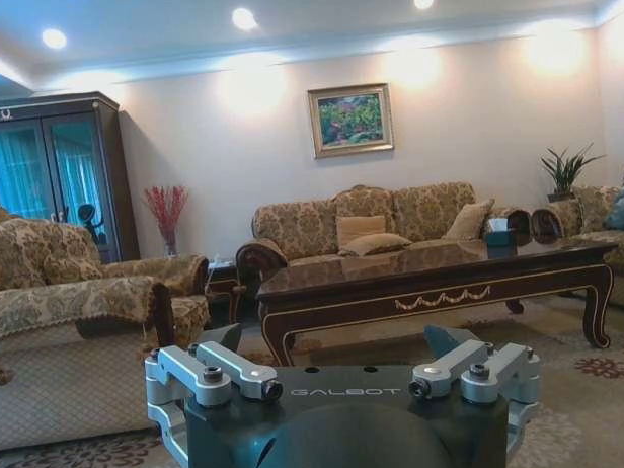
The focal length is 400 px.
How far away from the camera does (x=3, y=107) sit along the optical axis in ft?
10.878

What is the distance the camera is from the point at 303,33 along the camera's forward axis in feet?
12.541

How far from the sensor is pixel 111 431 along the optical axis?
1.606 m

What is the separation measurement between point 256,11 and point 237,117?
937 mm

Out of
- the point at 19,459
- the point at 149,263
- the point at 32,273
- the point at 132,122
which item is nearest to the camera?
the point at 19,459

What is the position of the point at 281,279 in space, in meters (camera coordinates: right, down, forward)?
(-0.162, 0.237, 2.098)

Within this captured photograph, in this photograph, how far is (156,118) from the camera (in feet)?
12.603

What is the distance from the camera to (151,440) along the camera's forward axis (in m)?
1.608

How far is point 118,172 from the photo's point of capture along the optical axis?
360.5cm

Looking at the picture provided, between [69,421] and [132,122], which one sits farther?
[132,122]

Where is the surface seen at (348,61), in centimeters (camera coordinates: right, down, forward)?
(36.3, -169.4, 394.4)

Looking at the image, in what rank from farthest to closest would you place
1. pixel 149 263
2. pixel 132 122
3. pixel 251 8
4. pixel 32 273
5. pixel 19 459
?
pixel 132 122, pixel 251 8, pixel 149 263, pixel 32 273, pixel 19 459

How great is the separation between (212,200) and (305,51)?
171.0cm

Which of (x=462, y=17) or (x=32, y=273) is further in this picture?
(x=462, y=17)

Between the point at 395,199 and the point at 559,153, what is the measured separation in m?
1.848

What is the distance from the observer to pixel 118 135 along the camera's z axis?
371.8 cm

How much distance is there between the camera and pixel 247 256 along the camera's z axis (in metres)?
3.011

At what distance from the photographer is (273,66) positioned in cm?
389.9

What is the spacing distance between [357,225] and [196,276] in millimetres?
1651

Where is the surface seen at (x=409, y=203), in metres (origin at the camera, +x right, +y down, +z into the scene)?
(0.900, -0.283, 3.698)

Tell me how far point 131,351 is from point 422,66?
369.5cm

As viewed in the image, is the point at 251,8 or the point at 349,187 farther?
the point at 349,187

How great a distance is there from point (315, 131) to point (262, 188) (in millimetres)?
764
